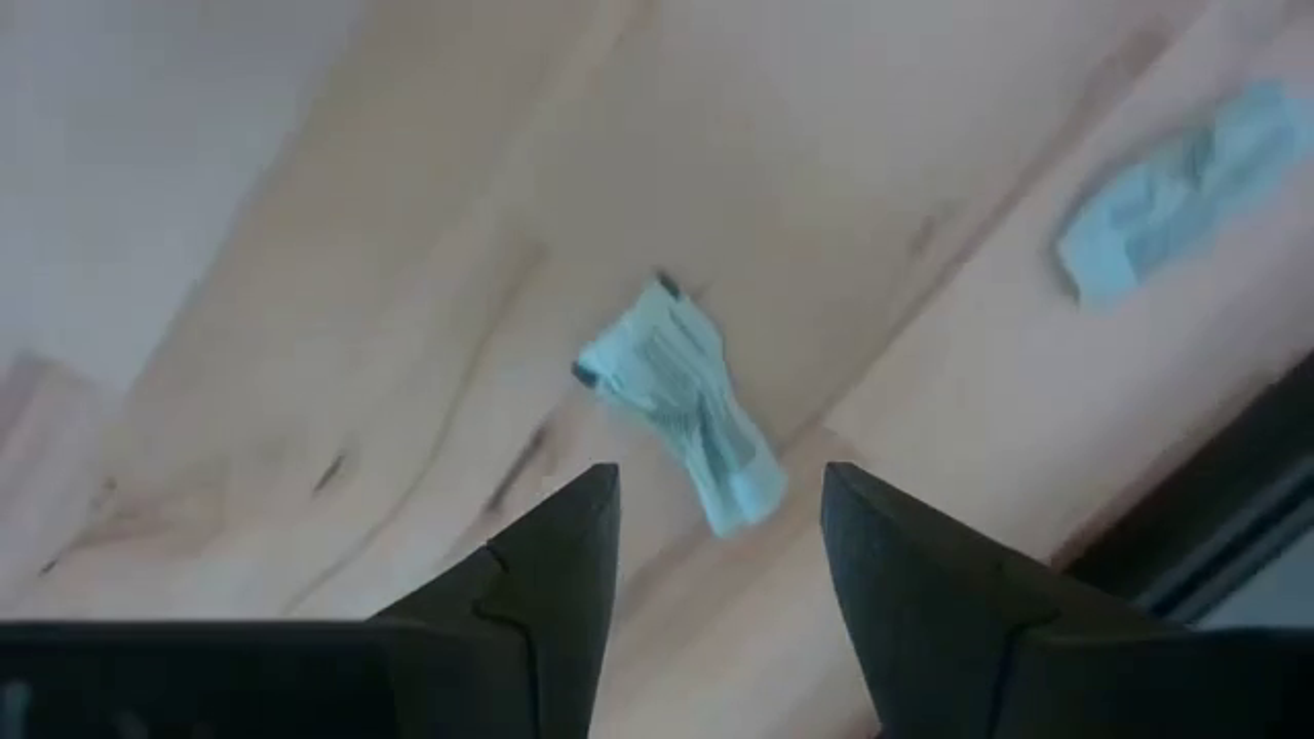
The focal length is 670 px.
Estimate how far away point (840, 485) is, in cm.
9.8
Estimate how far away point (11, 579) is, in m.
0.16
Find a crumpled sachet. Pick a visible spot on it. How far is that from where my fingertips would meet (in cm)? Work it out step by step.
Where the fingertips would meet: at (724, 486), depth ≈ 10.9 cm
Crumpled sachet: at (680, 405), depth ≈ 15.3 cm
Ahead = object depth - fingertip depth = 15.3 - 10.9 = 4.4 cm
Right of the fingertips ≈ -0.6 cm
Down from the fingertips ≈ -1.1 cm
Distance = √(ahead² + right² + down²) = √(4.4² + (-0.6)² + (-1.1)²) = 4.6 cm
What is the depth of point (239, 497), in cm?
15.5
